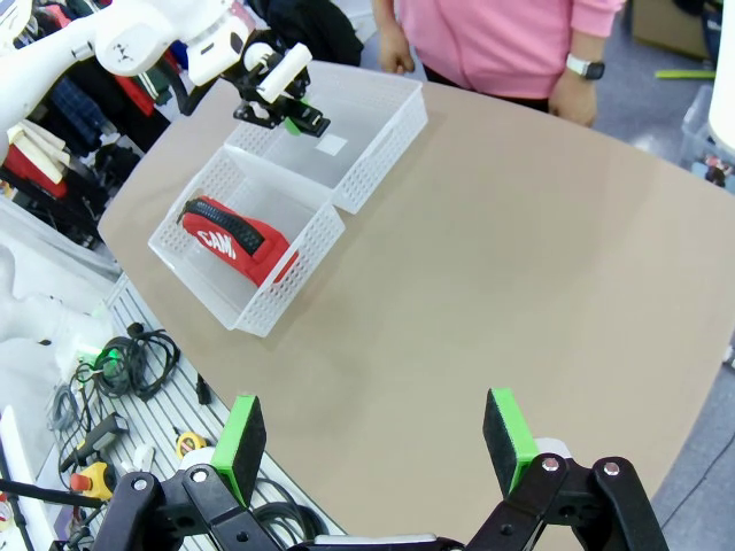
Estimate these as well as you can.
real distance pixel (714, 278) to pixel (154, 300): 0.851m
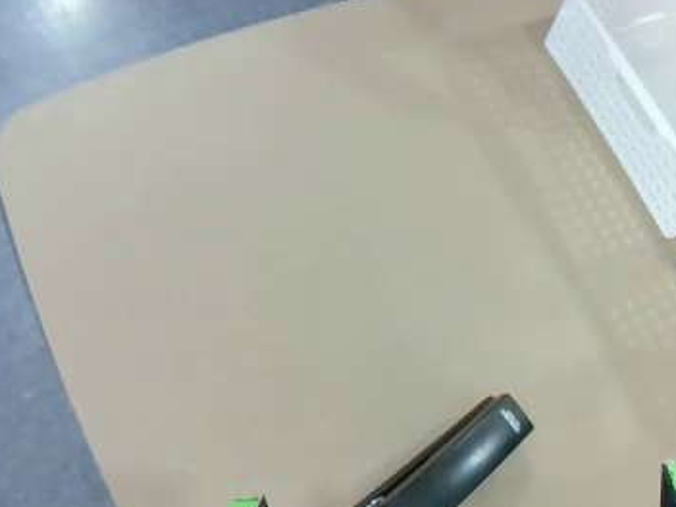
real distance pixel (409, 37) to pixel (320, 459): 0.324m
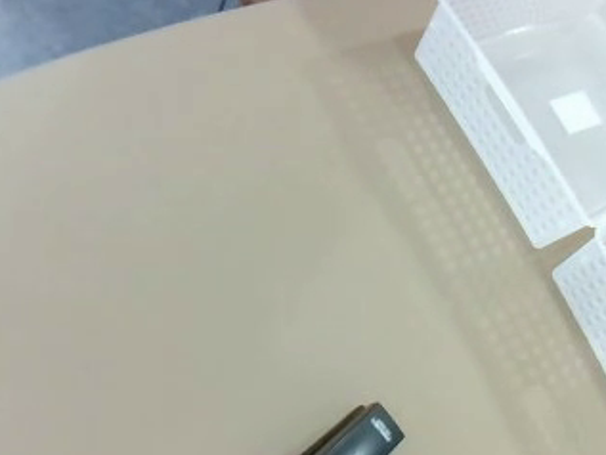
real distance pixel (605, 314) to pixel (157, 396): 0.328m
